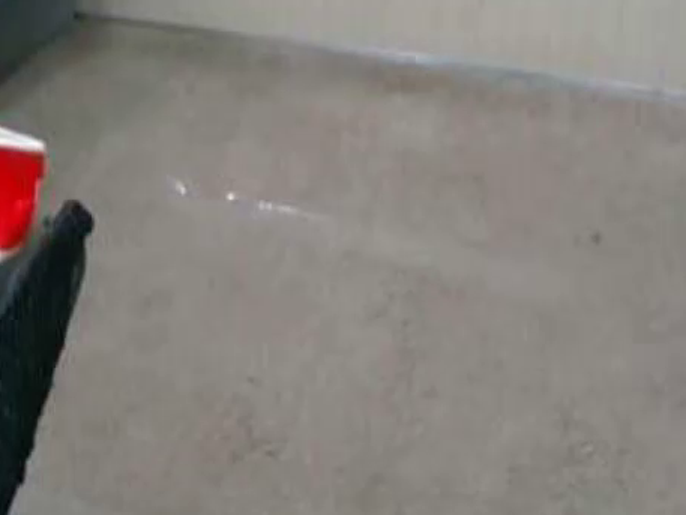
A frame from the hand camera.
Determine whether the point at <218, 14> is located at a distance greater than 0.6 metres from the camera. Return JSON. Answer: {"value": true}
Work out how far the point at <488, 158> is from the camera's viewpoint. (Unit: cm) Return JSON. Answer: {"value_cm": 98.1}
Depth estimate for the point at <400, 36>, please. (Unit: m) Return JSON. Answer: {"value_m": 1.208}
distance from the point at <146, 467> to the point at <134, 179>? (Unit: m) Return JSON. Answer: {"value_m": 0.409}
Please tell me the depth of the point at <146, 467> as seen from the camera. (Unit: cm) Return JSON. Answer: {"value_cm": 58.6}
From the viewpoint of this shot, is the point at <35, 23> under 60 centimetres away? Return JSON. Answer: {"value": false}
